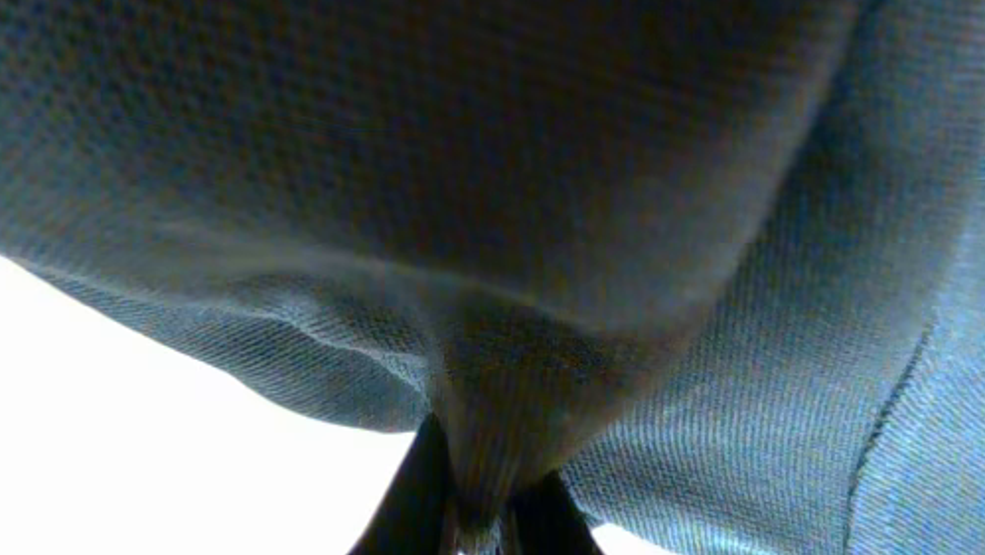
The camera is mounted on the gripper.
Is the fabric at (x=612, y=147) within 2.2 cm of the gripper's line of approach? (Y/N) N
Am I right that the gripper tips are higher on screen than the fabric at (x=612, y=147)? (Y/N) N
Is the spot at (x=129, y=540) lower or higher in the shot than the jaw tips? lower
